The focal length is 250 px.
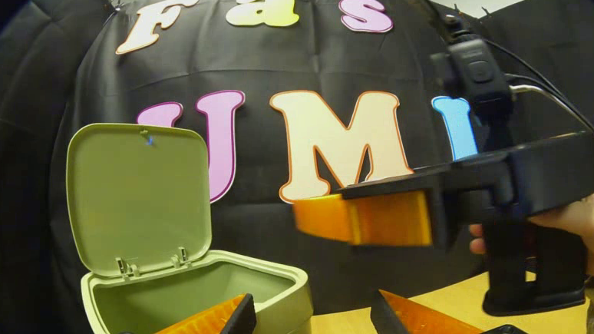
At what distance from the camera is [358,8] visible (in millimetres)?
661

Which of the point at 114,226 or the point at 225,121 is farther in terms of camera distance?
the point at 225,121

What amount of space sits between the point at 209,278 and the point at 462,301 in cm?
58.0

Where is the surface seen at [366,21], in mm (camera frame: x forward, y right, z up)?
(658, 222, 565)

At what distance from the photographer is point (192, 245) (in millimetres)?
288

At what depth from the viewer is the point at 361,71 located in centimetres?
62.7

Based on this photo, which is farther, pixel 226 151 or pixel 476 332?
pixel 226 151

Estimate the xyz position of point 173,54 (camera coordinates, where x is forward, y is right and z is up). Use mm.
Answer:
(555, -351, 368)

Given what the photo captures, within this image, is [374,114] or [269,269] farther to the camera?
[374,114]

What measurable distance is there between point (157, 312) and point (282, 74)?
623 mm

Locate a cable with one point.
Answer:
(586, 120)

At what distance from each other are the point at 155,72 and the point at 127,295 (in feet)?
1.992

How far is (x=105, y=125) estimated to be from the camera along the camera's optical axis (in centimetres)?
19.8

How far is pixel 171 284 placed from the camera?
247 millimetres

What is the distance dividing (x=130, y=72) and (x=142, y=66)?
0.040m

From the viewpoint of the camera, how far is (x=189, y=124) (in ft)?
1.773

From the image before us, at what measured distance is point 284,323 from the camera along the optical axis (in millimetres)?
160

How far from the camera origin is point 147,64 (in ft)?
1.766
